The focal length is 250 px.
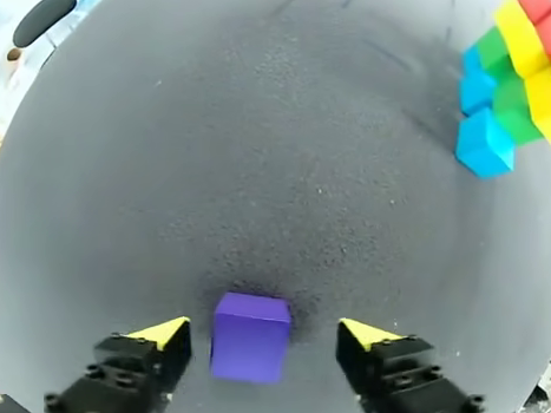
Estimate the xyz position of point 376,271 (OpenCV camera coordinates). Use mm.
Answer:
(54, 33, 120)

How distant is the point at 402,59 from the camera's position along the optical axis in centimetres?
13.3

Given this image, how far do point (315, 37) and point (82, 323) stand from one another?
0.24 metres

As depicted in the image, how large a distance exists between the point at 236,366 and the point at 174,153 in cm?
10.7

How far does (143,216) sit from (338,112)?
0.12m

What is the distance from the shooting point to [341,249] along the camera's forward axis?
12.0cm

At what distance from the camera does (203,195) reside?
120 millimetres

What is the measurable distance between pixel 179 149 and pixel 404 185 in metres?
0.12

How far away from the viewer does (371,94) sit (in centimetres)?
12.9

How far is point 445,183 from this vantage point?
0.13 m

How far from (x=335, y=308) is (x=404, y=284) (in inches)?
1.64

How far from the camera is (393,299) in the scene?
11.9 cm

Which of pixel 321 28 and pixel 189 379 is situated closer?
pixel 189 379

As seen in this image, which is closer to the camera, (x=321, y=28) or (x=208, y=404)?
(x=208, y=404)

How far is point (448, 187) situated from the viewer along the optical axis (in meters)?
0.13

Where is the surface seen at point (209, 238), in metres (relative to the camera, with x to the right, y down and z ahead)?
(-0.032, 0.016, 0.119)

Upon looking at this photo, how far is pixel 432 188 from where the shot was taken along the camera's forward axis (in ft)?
0.41

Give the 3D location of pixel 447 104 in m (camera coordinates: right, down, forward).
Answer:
(0.119, -0.073, 0.131)

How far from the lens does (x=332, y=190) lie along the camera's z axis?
0.403ft

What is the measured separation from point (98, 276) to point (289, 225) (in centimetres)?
11.4
